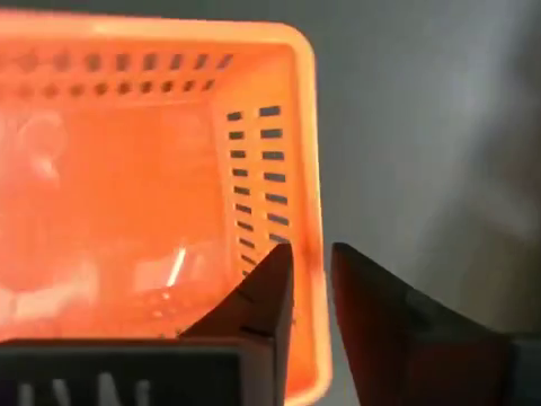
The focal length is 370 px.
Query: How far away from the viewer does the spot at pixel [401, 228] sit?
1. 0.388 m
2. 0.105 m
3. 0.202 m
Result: 3.
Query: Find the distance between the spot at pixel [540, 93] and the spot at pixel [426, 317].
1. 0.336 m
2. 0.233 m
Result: 2.
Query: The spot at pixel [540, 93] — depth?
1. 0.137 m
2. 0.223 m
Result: 2.
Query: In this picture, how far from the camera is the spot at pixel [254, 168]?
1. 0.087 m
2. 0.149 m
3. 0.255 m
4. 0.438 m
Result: 2.
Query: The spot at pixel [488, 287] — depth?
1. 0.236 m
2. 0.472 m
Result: 1.
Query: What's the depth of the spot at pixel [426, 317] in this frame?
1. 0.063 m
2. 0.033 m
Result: 1.
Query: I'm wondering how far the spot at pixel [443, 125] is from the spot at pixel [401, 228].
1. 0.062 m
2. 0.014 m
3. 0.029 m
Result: 1.
